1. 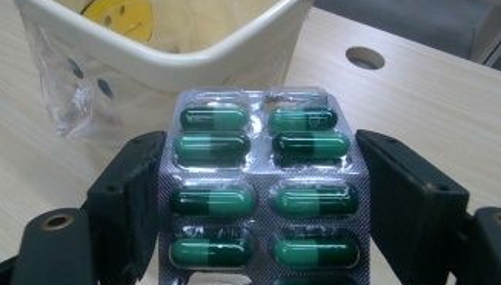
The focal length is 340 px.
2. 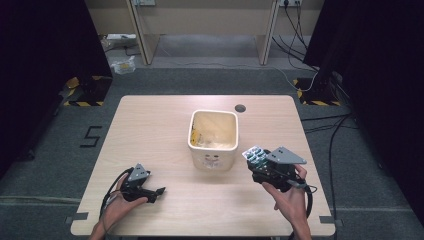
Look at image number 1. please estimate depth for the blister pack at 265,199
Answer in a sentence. The depth is 0.080 m.
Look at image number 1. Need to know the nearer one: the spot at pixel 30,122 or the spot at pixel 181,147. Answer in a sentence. The spot at pixel 181,147 is closer to the camera.
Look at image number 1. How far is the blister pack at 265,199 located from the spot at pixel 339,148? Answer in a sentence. It comes to 0.022 m.
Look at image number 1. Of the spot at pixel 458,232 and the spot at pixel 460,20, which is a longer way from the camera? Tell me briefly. The spot at pixel 460,20, I'd say.
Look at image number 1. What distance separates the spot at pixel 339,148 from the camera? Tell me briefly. Around 0.083 m.
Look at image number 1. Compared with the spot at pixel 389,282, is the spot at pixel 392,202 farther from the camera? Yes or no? no
